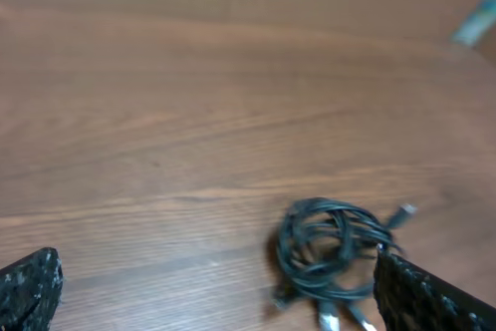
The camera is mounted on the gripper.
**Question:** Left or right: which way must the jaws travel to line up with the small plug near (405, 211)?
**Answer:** right

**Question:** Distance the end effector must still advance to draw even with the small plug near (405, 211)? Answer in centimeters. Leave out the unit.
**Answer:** 20.4

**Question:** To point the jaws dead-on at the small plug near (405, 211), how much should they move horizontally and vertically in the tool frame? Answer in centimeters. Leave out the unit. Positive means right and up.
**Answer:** [19.2, -13.1]

